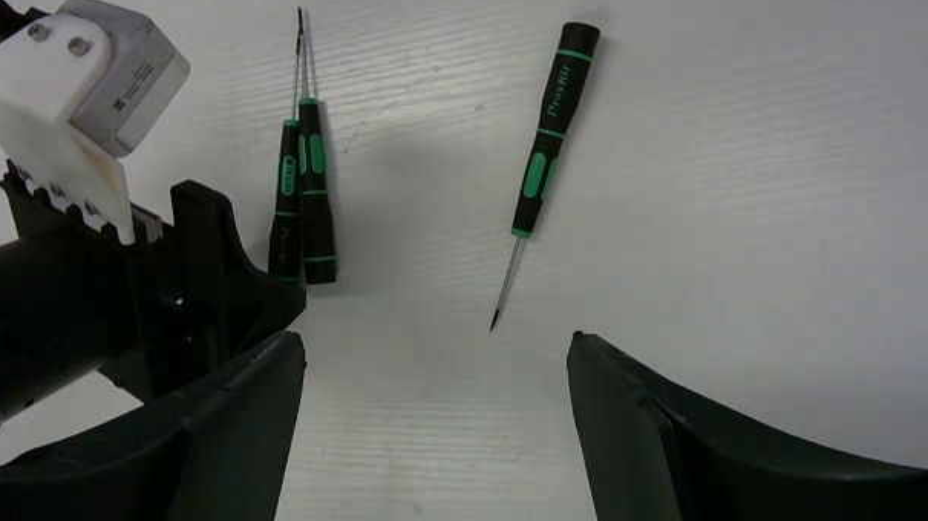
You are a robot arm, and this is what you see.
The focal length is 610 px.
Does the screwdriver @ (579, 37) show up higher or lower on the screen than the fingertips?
Higher

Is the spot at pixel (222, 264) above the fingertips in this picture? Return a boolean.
True

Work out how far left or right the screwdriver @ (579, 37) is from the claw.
2.4 inches to the right

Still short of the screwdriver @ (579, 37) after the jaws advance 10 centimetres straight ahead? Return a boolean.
True

